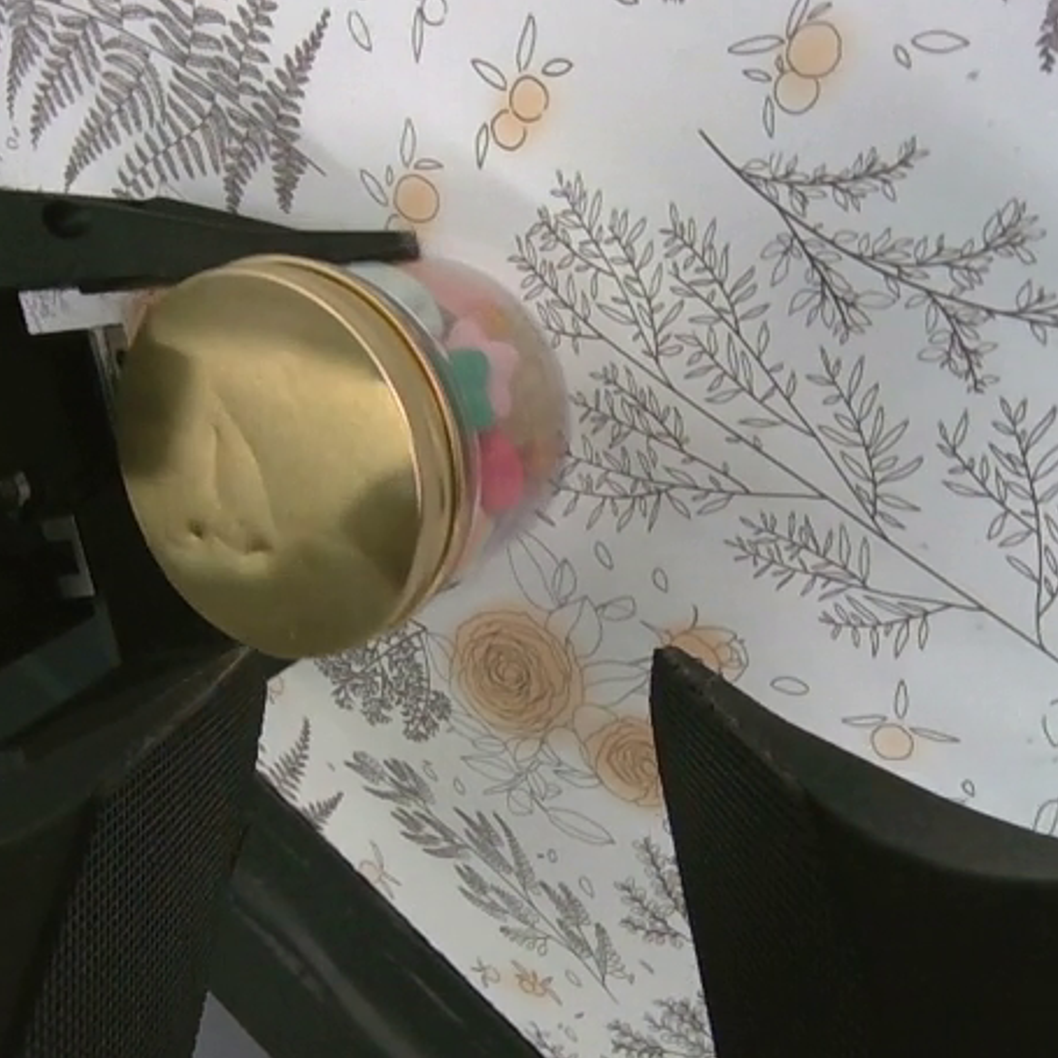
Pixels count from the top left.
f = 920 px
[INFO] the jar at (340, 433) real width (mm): 73
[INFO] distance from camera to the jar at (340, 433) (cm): 17.3
